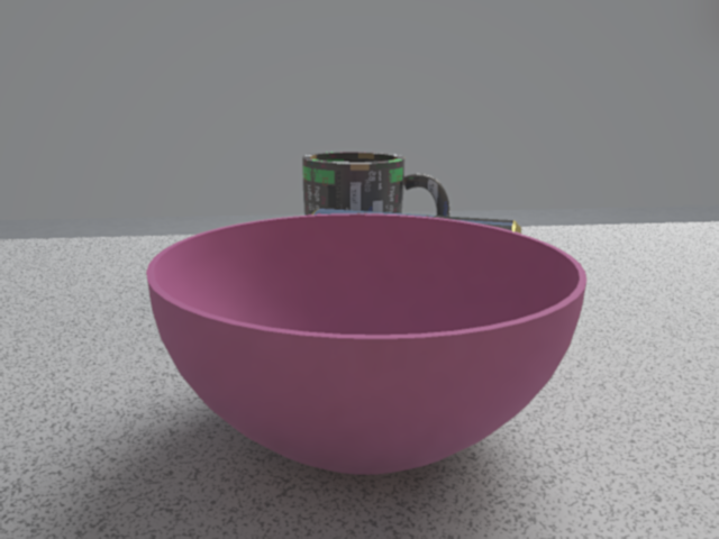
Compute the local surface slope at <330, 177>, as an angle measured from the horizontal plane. ~90 deg
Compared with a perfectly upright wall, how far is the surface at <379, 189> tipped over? ~1 deg
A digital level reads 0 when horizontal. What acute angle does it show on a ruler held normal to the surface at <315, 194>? ~1 deg
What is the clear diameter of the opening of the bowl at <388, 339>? ~15.7 cm
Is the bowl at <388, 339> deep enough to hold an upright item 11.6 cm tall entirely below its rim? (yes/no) no
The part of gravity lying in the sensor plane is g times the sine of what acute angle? ~73 deg
